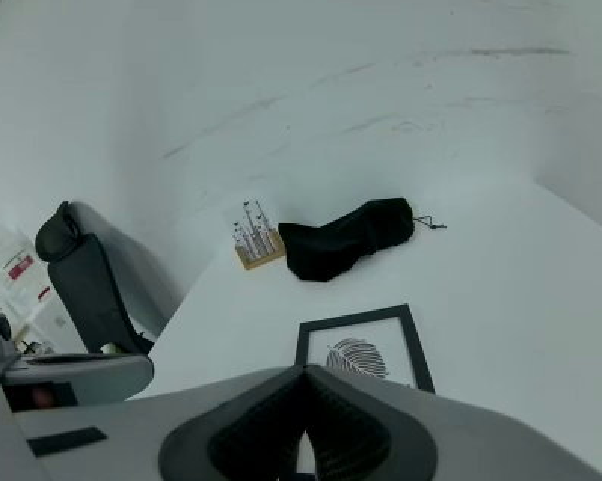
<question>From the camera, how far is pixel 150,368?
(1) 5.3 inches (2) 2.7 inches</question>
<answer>1</answer>
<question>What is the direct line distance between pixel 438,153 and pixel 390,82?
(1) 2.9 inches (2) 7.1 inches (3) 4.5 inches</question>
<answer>2</answer>
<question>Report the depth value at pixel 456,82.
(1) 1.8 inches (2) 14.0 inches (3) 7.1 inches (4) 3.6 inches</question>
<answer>2</answer>
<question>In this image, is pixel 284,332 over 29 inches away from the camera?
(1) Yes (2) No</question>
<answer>2</answer>
